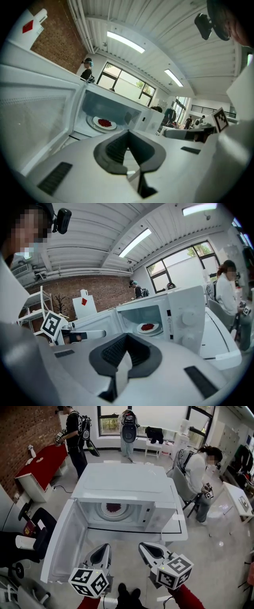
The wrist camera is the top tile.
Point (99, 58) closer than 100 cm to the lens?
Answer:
no
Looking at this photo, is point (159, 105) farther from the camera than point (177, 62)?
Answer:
yes
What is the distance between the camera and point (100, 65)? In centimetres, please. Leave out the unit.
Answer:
232
